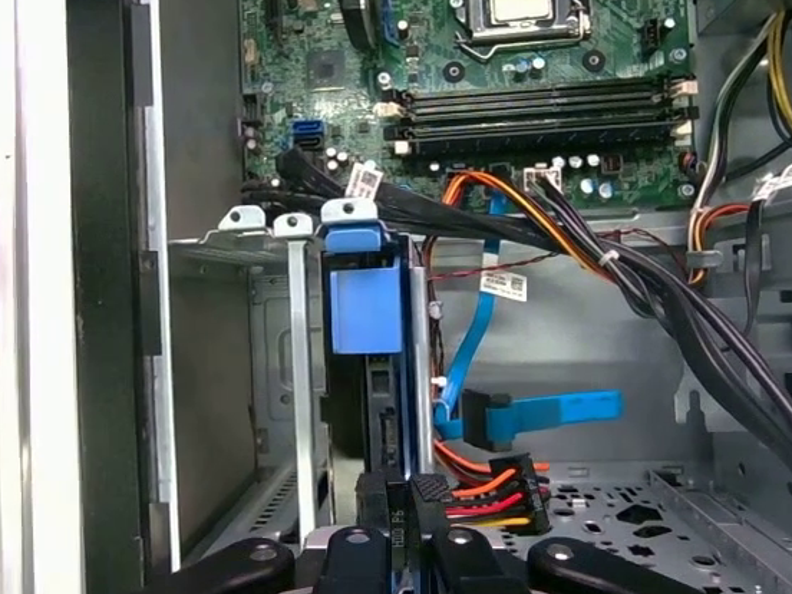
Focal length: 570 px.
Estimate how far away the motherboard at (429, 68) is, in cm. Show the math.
True size ≈ 24.8 cm
Edges: (243, 68), (692, 68)
Apparent size = 692 - 243 = 449 px
Depth = focal length · true size / apparent size = 570 · 24.8 / 449 = 31.5 cm
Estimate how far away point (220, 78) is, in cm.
29.3
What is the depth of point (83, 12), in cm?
17.2
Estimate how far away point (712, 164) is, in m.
0.294
